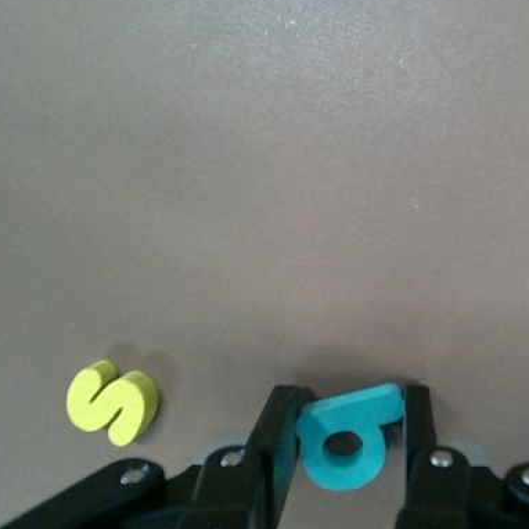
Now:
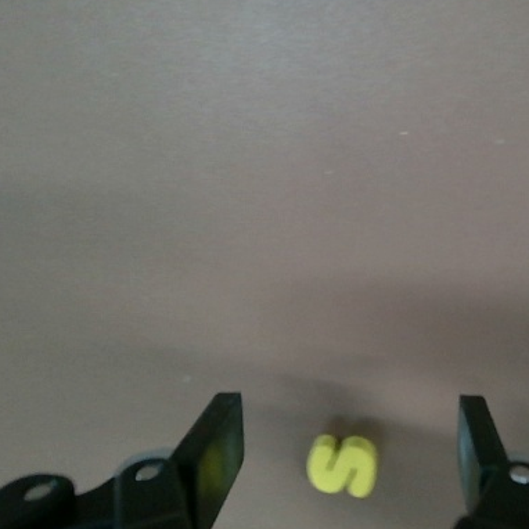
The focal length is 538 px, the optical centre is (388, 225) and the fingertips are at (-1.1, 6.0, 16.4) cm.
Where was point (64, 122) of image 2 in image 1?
out of view
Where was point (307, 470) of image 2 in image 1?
[66, 398]
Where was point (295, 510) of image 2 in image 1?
[43, 443]
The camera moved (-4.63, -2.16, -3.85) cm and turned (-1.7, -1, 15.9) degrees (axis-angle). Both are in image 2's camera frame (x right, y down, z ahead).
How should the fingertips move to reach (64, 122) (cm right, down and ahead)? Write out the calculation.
In image 1: out of view, so can't triangulate
Estimated depth ≈ 20.1 cm
Right of the camera ≈ -12.3 cm
Down from the camera ≈ -3.9 cm
From the fingertips = (right, down, depth) - fingertips = (-12.3, -3.9, 20.1) - (-1.1, 6.0, 16.4) = (-11.2, -9.9, 3.7) cm
Is that point where the fingertips would close? no
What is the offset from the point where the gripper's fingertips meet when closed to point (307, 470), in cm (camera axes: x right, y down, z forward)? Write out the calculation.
In image 1: (66, 398)
Lens distortion: small
Corrected for the turn = (66, 398) rotated by (1.7, 1, -15.9) degrees = (138, 458)
Shift in x = 138 - 307 = -169 px
Pixels from centre = 138 - 388 = -250 px
Depth = (focal length * move right - pixels from centre * move ahead) / shift = (538 * (-4.63) - (-250) * (-3.85)) / (-169) = (-2490.94 - 962.5) / (-169) = -3453.44 / (-169) = 20.4 cm
Right of the camera = (x - centre x) * depth / focal length = (307 - 388) * 20.4 / 538 = -3.1 cm
Down from the camera = (y - centre y) * depth / focal length = (470 - 225) * 20.4 / 538 = 9.3 cm
From the fingertips = (right, down, depth) - fingertips = (-3.1, 9.3, 20.4) - (-1.1, 6.0, 16.4) = (-2.0, 3.3, 4.0) cm
Is that point where the fingertips would close? no
